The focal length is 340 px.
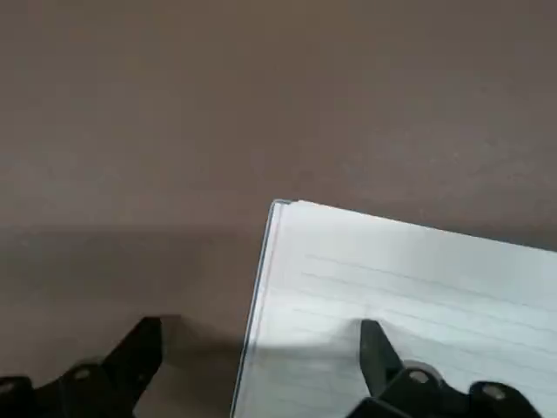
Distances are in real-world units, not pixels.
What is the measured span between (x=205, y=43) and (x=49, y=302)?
0.14m

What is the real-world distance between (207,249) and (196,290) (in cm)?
1.9

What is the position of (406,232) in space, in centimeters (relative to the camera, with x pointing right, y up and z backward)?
(5.3, -0.8, -14.2)

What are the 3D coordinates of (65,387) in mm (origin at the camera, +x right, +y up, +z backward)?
(-58, -47, -90)

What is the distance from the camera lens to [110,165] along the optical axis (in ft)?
0.50

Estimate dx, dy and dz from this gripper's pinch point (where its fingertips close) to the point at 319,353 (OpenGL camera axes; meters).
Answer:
(0.025, -0.010, 0.011)

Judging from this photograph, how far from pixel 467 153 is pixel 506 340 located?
8.0 cm

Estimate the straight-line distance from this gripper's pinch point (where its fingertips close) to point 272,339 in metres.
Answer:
0.01

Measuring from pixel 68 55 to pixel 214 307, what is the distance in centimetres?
13.4

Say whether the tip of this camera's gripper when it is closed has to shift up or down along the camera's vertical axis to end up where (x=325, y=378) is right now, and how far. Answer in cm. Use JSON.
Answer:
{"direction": "down", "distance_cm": 2.0}

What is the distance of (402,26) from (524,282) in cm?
12.1

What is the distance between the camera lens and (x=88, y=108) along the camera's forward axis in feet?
0.50

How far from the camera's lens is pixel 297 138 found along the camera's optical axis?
0.492 ft

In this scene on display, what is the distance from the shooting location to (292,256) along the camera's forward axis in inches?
5.74

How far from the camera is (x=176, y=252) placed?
5.99 inches

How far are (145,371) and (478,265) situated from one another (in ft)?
0.46

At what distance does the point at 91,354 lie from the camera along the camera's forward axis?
15.3 centimetres

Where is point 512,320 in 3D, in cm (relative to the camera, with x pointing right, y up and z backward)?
(9.7, -4.5, -13.9)

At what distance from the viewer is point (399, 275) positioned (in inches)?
5.60

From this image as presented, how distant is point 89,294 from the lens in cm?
15.3

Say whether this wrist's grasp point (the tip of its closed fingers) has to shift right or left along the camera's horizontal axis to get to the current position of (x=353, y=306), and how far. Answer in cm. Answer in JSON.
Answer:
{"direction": "right", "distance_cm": 4.0}

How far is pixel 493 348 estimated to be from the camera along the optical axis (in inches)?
5.51
